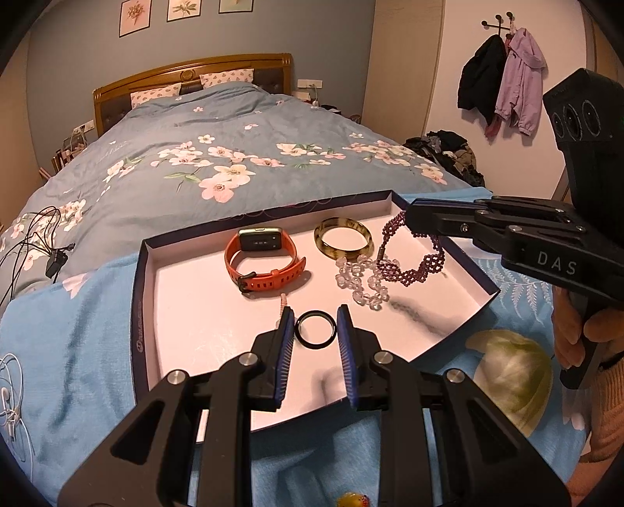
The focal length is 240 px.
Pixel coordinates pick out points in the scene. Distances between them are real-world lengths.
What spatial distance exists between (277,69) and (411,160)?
5.498 ft

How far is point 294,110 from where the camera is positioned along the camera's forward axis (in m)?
1.22

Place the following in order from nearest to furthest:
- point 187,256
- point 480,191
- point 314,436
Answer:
point 314,436 < point 187,256 < point 480,191

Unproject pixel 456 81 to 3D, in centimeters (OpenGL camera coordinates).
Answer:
(105.5, 126.3, -120.5)

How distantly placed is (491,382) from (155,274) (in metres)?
0.33

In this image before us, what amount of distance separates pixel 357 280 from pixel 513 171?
1618mm

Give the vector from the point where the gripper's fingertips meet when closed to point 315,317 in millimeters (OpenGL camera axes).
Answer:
(1, -17, -56)

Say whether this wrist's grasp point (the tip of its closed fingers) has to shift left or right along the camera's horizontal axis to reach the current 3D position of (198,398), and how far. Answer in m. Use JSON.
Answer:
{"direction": "left", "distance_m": 0.039}

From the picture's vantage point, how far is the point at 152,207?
1.200 ft

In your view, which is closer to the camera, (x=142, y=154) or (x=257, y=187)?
(x=257, y=187)

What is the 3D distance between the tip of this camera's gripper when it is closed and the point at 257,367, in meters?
0.06

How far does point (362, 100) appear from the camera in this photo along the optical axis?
2242mm

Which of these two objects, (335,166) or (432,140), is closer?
(335,166)

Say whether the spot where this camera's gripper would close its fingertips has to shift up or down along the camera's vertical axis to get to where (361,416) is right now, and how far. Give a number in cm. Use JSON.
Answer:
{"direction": "down", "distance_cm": 7.4}

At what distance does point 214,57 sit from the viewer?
1.36m

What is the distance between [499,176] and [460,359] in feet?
5.40

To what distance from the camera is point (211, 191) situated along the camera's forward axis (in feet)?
1.37

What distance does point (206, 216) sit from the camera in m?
0.38

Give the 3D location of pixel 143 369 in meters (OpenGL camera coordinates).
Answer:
(-0.113, -0.078, -0.114)

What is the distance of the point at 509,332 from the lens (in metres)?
0.17

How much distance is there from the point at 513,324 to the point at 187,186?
0.56m

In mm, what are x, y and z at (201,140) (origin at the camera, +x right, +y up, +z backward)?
(-376, 368, -672)

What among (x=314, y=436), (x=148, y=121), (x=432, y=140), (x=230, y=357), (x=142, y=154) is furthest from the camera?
(x=432, y=140)

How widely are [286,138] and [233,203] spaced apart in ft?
1.80

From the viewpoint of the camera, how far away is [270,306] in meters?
0.19

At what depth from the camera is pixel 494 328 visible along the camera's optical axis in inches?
7.11
